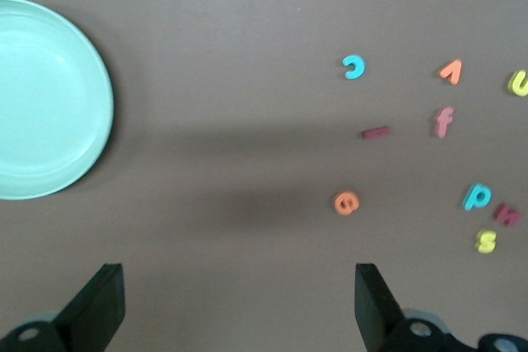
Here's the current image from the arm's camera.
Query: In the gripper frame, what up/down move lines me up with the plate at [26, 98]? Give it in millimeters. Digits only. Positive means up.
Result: 67
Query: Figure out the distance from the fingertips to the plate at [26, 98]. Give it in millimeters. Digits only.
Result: 341
